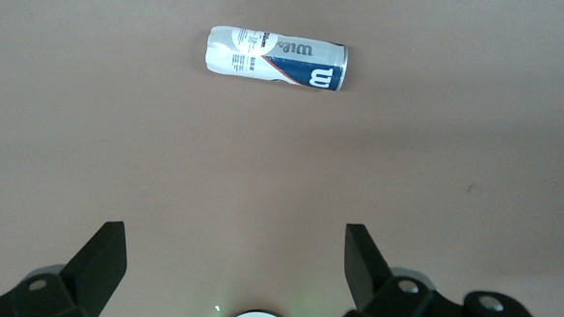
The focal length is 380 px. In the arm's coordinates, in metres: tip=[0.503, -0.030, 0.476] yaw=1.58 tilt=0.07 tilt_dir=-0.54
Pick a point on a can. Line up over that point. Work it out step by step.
Can: pixel (243, 52)
Where the gripper would land: (262, 99)
Gap right in the picture ≈ -0.025 m
Gap up in the picture ≈ 0.081 m
Picture right, in the arm's axes = (cos(yaw), sin(yaw)) = (cos(1.58), sin(1.58)) = (-0.009, 1.000)
Picture up, in the arm's axes = (-sin(yaw), cos(yaw)) = (-1.000, -0.009)
Move = gap right · picture right + gap up · picture up = -0.025 · (-0.009, 1.000) + 0.081 · (-1.000, -0.009) = (-0.081, -0.026) m
Goal = tip + move = (0.503, -0.030) + (-0.081, -0.026) = (0.422, -0.056) m
Distance to move = √((-0.081)² + (-0.026)²) = 0.085 m
Lined up before moving (within 0.02 m)? 0.085 ≥ 0.02, so no
